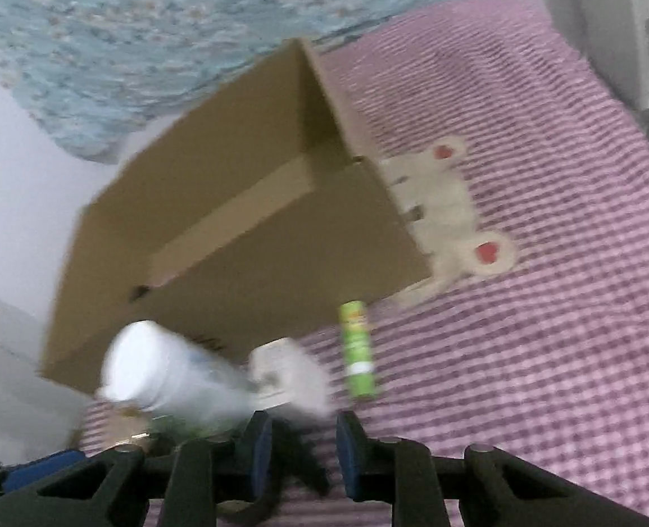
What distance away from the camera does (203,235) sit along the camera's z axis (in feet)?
1.39

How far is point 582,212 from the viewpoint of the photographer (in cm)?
22.6

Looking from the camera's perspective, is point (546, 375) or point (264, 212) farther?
point (264, 212)

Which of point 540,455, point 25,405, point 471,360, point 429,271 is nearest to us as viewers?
point 540,455

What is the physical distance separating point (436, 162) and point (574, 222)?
0.397ft

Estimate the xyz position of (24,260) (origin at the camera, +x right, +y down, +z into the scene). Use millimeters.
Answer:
(-678, -30, 781)

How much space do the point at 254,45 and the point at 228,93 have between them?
0.66 meters

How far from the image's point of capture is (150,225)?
413mm

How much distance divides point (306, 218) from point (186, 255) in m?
0.25

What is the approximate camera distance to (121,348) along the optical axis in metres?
0.22

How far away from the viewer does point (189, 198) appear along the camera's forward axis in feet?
1.31

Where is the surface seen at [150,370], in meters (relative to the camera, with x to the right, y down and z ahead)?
(-0.091, 0.054, 0.201)

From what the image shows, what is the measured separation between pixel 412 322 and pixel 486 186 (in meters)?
0.11

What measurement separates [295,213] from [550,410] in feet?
0.54

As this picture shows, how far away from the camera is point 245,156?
37.4cm

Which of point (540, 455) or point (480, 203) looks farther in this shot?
point (480, 203)

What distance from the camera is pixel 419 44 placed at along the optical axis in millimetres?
410

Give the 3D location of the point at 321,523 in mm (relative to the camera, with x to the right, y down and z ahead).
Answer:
(0, 145, 205)

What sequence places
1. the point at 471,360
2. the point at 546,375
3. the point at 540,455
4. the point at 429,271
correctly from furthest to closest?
the point at 429,271 > the point at 471,360 > the point at 546,375 > the point at 540,455

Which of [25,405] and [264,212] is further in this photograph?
[25,405]

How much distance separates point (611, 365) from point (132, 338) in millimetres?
264

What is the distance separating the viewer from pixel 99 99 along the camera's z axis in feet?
3.08

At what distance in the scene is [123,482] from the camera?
6.3cm
